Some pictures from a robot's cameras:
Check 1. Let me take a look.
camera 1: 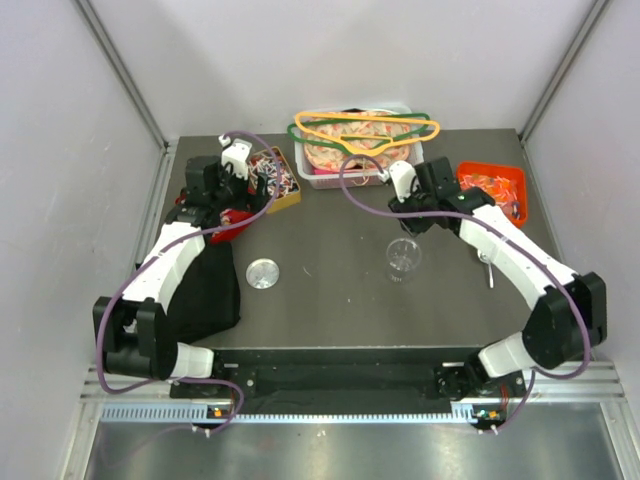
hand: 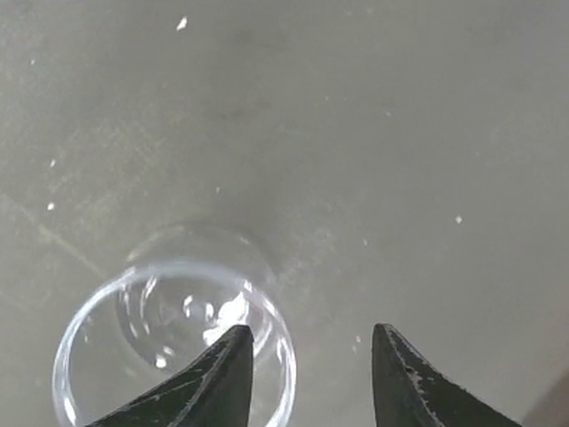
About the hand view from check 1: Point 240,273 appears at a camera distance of 29.2 centimeters.
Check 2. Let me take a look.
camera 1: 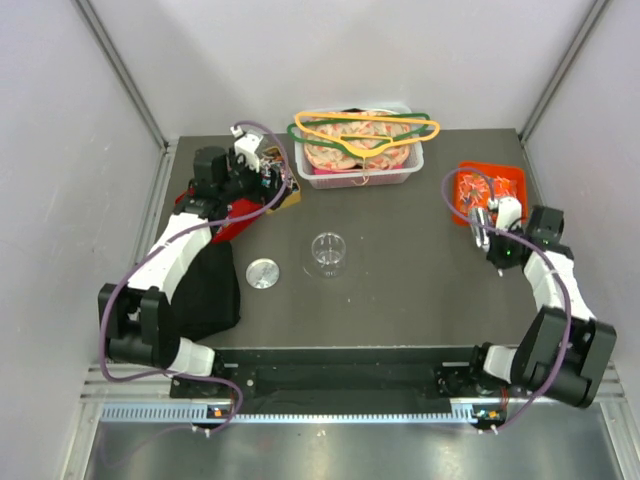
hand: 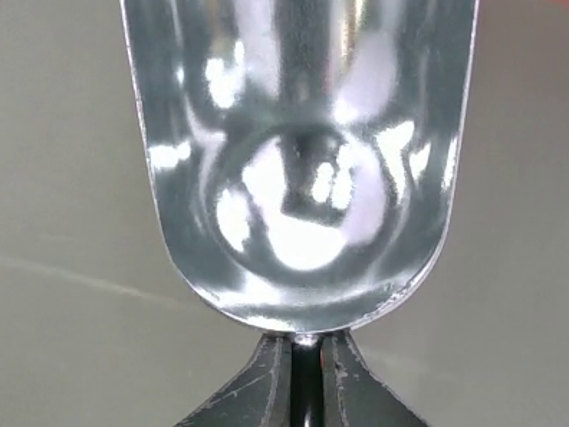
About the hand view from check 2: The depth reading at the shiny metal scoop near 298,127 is 11.3 centimeters.
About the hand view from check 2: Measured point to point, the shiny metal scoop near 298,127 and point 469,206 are 11.7 centimeters apart.
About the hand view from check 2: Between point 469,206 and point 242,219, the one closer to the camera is point 242,219.
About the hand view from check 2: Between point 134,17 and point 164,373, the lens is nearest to point 134,17.
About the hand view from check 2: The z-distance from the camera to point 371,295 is 11.9 centimeters.
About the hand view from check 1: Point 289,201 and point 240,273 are 4.5 centimeters apart.
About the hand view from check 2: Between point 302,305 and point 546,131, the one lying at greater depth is point 546,131.
